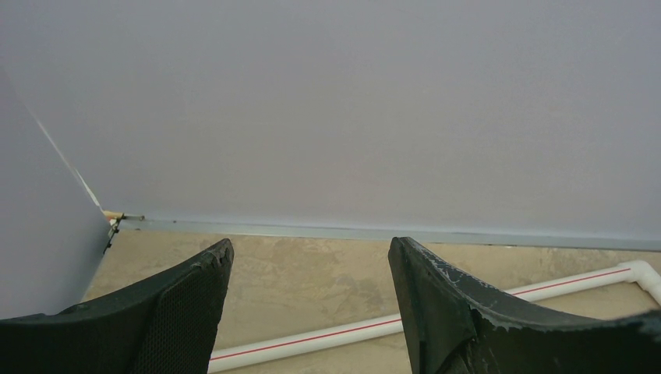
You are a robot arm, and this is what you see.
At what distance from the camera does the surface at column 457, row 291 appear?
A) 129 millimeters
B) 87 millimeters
B
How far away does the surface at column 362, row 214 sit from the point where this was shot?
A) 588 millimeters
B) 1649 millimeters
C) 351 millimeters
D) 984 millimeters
A
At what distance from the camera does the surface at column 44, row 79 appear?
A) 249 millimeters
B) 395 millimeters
B
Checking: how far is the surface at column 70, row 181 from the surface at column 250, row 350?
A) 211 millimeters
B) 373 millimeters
B
